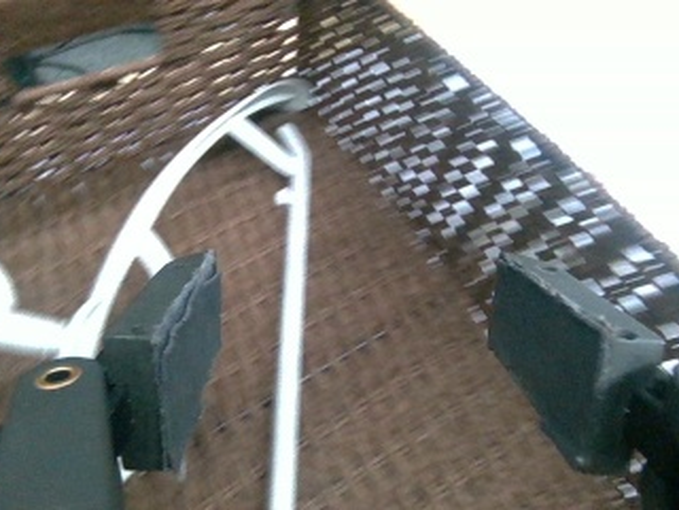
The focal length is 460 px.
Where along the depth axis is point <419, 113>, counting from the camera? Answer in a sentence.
It's 23.6 centimeters away.
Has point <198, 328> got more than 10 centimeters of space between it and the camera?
no
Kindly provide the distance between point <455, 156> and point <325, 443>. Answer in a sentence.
They're about 15.3 centimeters apart.
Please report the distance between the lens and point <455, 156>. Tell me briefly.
22.6 centimeters.
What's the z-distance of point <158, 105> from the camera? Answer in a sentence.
It's about 28.2 centimeters away.
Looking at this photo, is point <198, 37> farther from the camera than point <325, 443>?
yes
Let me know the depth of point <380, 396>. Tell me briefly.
Approximately 24.0 centimeters.
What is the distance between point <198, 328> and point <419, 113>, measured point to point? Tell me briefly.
About 18.7 centimeters.
